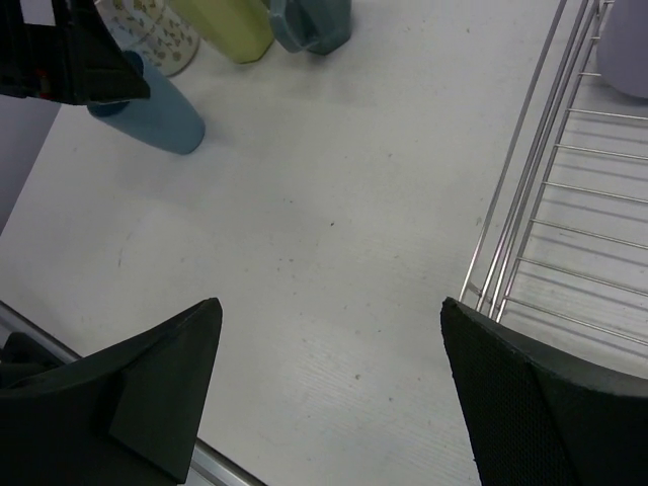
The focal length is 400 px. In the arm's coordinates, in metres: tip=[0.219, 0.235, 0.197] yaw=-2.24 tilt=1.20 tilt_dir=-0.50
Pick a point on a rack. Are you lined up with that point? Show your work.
Rack: at (527, 203)
Spot straight below the gripper: (426, 334)
Error right in the image ~ 0.084 m
Error up in the image ~ 0.098 m
Image right, in the arm's axes = (cos(yaw), sin(yaw)) = (cos(-2.24), sin(-2.24)) = (-0.620, -0.784)
Image up, in the arm's axes = (-sin(yaw), cos(yaw)) = (0.784, -0.620)
Move = error right * image right + error up * image up = 0.084 * (-0.620, -0.784) + 0.098 * (0.784, -0.620) = (0.025, -0.127) m
Target = tip + move = (0.219, 0.235) + (0.025, -0.127) = (0.244, 0.108) m
Distance to move = sqrt(0.025**2 + (-0.127)**2) = 0.129 m
Lined up (within 0.02 m)? 0.129 >= 0.02, so no
